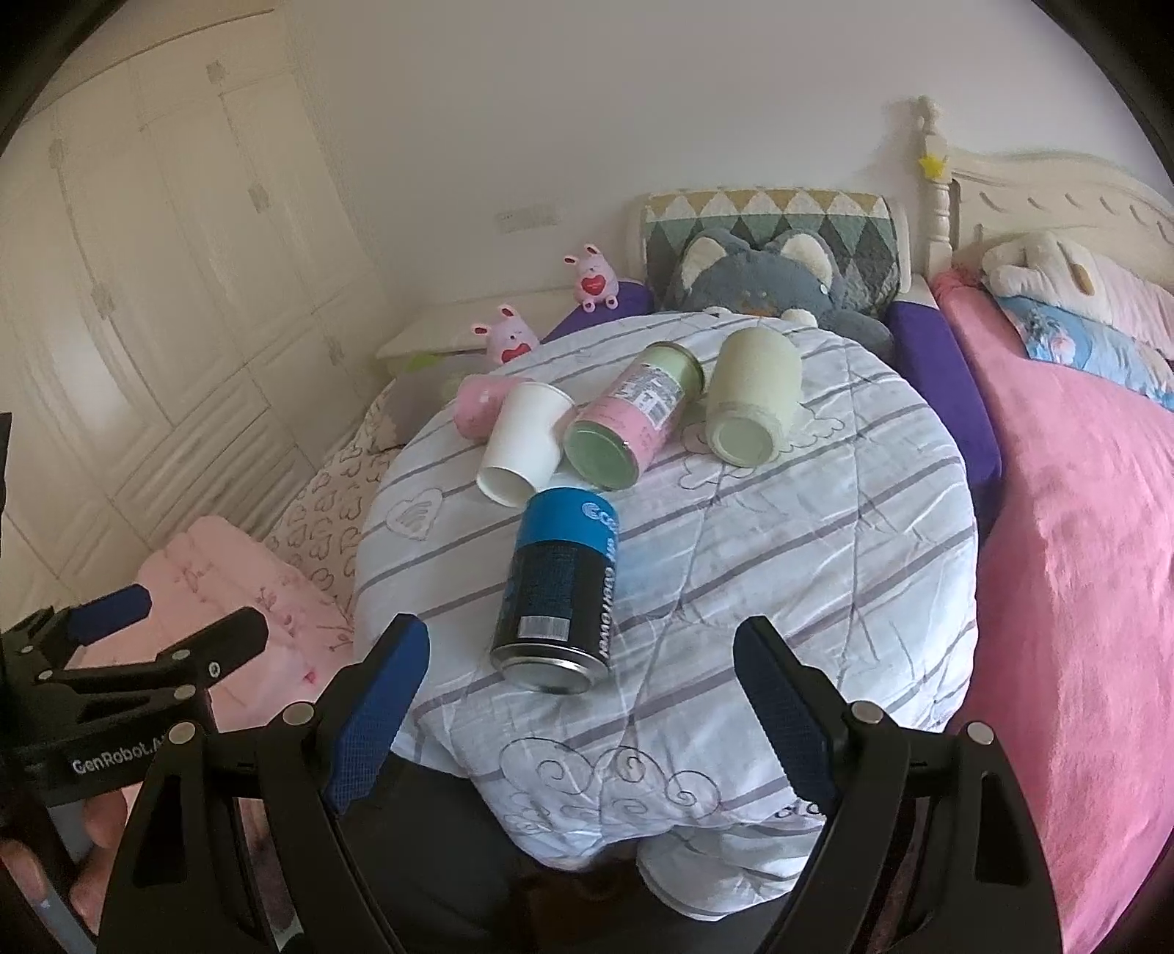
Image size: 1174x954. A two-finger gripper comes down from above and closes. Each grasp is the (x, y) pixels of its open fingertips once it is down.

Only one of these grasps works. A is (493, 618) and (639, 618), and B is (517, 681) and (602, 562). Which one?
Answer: A

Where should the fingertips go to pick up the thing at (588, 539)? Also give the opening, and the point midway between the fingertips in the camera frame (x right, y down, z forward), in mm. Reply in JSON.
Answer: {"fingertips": [[498, 600], [638, 591]], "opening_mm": 87, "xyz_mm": [-8, 55, 263]}

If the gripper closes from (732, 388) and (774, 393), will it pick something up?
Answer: No

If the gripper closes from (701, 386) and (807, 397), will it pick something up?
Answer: Yes

